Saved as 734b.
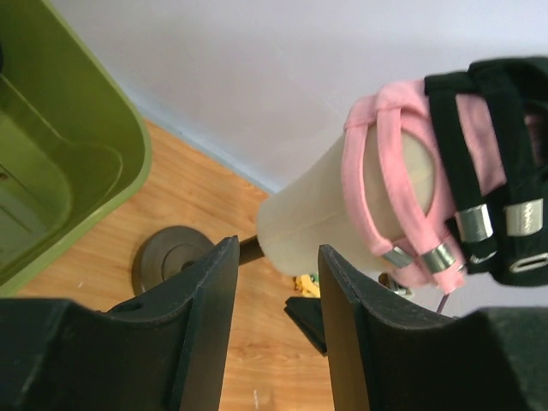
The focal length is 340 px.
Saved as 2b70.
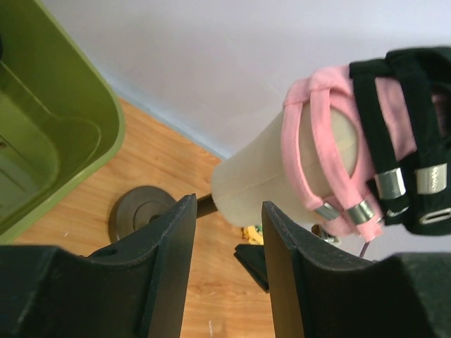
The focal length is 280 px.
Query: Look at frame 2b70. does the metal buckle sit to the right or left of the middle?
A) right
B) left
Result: A
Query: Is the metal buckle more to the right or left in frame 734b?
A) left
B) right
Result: B
